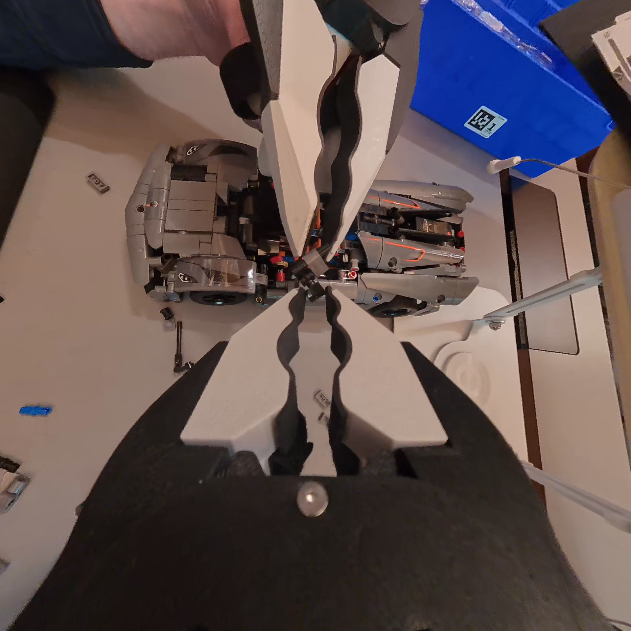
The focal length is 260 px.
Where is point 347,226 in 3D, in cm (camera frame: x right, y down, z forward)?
(1.7, -4.8, 14.1)

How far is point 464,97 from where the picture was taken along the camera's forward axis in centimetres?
32.1

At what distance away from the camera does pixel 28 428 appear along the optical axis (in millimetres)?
177

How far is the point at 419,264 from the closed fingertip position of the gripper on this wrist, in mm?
116

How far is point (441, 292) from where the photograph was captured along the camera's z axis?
229mm

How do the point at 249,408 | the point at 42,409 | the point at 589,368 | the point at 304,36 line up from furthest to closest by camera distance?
the point at 589,368, the point at 42,409, the point at 304,36, the point at 249,408

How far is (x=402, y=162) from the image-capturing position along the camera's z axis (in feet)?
1.08

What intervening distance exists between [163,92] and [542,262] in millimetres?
498

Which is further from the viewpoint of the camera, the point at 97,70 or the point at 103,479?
the point at 97,70

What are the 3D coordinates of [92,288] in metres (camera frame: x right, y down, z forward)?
(-0.172, -0.021, 0.204)

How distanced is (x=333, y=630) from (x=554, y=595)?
34 millimetres

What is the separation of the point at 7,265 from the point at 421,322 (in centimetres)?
35.3

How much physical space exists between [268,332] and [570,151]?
486 mm

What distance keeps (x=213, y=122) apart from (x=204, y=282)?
0.19 meters

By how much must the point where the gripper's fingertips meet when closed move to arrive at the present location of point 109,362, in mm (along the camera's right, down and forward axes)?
(-155, 50, 46)

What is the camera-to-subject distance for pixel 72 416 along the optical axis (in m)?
0.18

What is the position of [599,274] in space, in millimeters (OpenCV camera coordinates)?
(180, -26, 167)

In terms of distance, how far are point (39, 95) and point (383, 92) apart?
0.27 meters

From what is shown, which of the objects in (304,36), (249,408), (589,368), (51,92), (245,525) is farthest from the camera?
(589,368)

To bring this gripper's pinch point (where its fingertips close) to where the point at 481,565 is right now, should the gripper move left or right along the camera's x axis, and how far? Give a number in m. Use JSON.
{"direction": "right", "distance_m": 0.026}

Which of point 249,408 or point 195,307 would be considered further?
point 195,307

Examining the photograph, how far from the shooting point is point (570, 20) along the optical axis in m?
0.20

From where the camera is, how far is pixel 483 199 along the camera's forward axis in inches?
14.21

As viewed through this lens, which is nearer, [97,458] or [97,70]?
[97,458]

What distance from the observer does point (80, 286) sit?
0.20 meters

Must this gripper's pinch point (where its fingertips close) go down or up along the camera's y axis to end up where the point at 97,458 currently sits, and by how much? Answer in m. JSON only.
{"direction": "down", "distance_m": 0.114}

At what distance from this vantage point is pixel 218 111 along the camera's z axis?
26.6 centimetres
